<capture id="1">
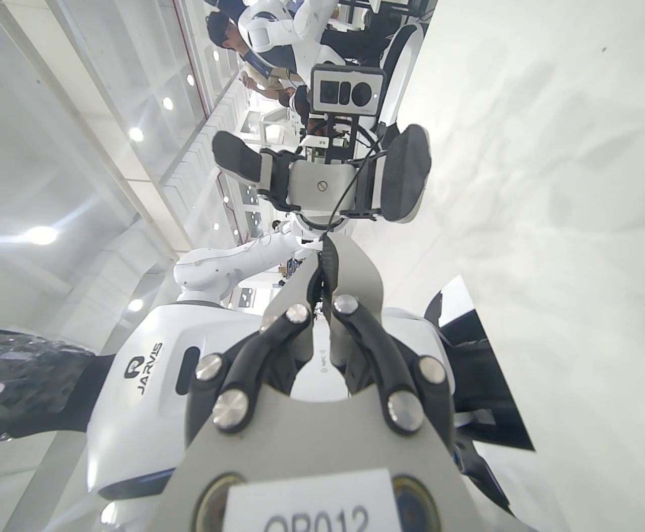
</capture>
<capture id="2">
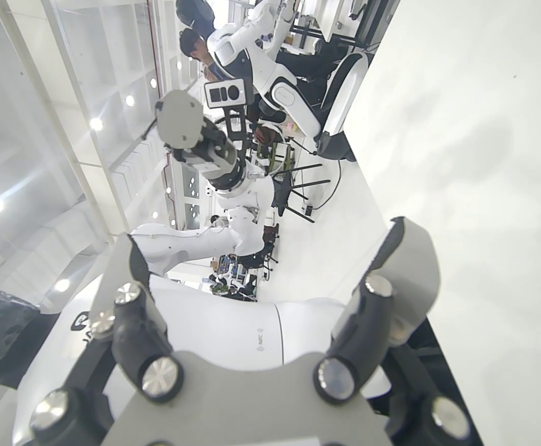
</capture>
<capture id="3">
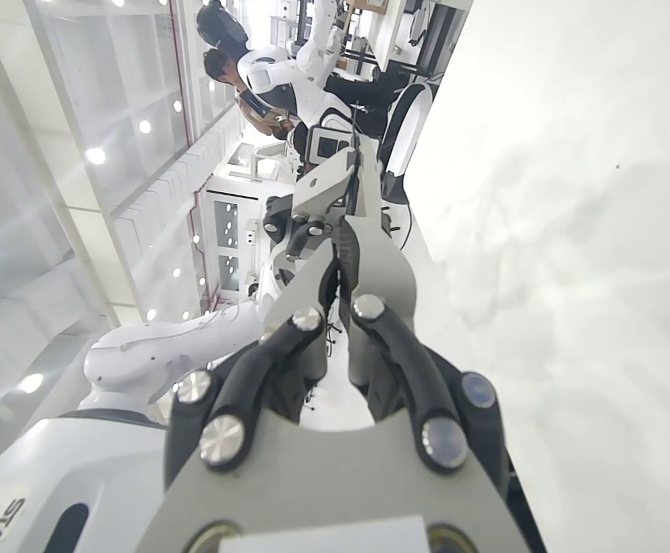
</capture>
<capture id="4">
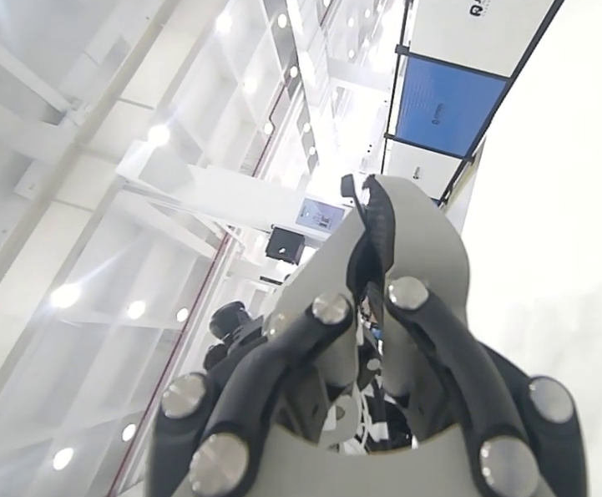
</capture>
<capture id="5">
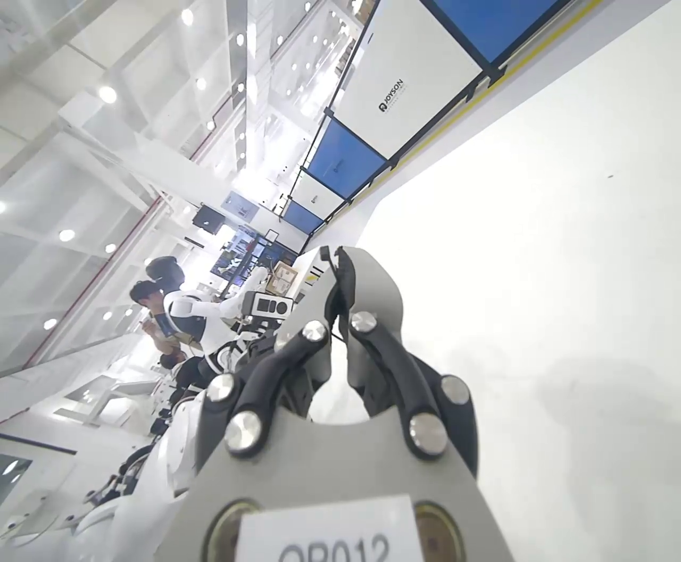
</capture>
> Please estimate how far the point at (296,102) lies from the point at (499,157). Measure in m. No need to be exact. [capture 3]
1.4
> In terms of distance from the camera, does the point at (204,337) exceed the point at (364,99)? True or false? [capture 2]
False.
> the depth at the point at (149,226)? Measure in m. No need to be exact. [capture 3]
4.7
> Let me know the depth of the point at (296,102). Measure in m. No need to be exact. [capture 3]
1.4
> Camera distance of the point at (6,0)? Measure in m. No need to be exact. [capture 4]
5.3
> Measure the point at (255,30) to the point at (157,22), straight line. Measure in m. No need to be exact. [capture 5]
2.2
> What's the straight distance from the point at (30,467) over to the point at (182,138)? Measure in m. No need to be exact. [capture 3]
6.3
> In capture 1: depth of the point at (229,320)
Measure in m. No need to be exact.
0.4
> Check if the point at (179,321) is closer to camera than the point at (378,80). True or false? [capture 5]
True.
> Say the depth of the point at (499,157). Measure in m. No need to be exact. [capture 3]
0.3
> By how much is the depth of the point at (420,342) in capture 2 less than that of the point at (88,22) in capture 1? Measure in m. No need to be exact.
2.1
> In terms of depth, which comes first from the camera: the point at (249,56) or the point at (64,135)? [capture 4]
point at (64,135)
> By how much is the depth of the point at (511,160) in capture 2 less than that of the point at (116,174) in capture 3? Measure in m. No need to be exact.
4.0
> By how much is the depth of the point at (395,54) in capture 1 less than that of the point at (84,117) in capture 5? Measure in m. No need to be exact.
2.7
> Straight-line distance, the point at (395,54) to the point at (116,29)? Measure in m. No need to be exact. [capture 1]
4.2
